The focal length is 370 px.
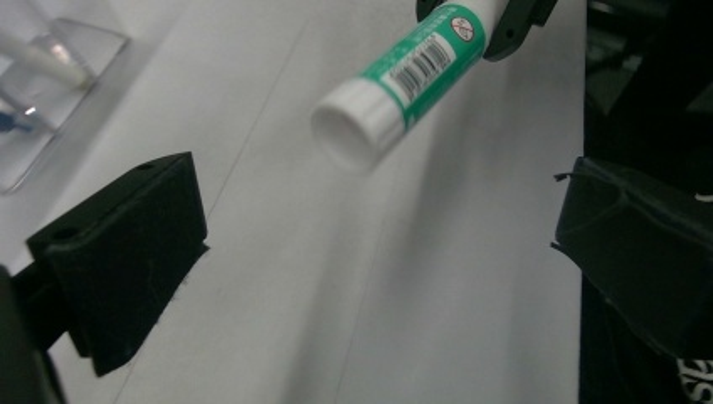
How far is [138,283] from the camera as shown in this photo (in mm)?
67

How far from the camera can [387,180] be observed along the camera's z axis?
212 mm

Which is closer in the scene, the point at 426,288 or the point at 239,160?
the point at 426,288

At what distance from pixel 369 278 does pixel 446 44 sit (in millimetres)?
116

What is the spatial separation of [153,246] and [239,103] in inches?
6.96

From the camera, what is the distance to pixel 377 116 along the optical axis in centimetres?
10.7

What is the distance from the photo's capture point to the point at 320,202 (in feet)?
0.669

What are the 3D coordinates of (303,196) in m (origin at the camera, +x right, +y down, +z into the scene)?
(-0.030, -0.003, 0.205)

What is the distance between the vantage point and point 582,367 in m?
0.179

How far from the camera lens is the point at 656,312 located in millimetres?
65

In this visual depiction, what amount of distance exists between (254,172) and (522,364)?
0.171 m

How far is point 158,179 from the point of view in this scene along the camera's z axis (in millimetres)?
73

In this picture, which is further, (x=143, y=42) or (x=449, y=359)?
(x=143, y=42)

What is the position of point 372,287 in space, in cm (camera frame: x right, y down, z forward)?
(0.8, 4.3, 18.7)

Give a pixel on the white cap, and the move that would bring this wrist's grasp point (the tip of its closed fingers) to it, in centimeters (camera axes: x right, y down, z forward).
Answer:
(357,127), offset (-0.5, -1.7, -0.1)

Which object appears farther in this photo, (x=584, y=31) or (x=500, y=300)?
(x=584, y=31)

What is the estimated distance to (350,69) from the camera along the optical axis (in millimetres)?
245
